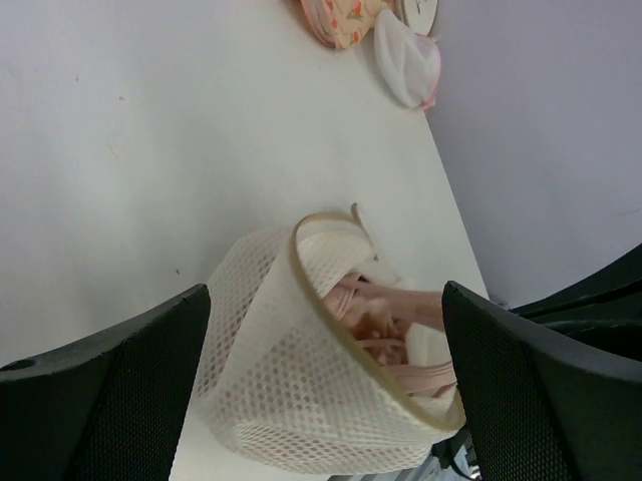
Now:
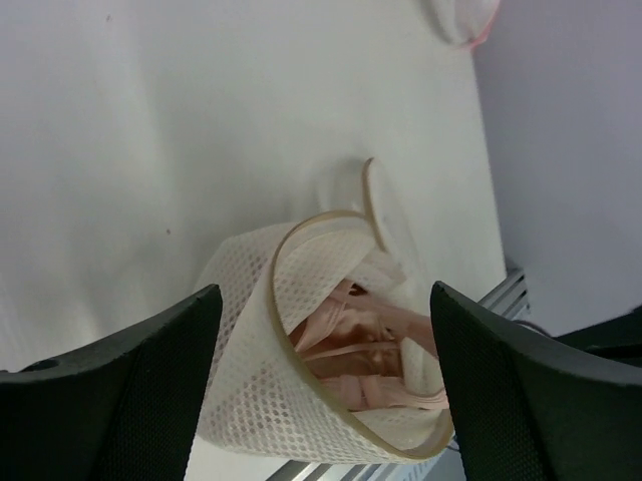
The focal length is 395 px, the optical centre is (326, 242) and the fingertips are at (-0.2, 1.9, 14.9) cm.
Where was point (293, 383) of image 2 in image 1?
[325, 346]
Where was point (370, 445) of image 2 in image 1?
[404, 410]
